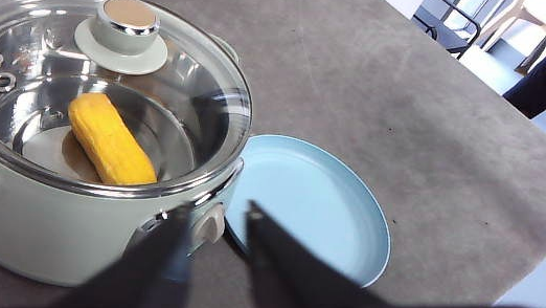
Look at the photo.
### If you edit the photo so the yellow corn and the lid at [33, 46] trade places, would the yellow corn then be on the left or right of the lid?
left

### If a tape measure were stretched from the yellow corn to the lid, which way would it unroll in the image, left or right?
left

